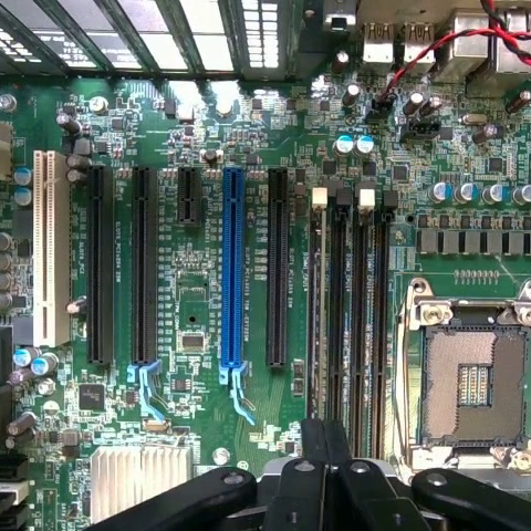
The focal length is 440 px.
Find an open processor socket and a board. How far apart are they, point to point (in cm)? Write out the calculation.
Open processor socket: pixel (474, 382), depth ≈ 20.9 cm
Board: pixel (191, 277), depth ≈ 20.6 cm
Offset across the image ≈ 14.5 cm
Depth offset = 20.9 - 20.6 = 0.3 cm
Distance = sqrt(offset across the image^2 + depth offset^2) = sqrt(14.5^2 + 0.3^2) = 14.5 cm
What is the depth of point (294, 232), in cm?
20.6
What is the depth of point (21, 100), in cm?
20.0
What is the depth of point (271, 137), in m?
0.205
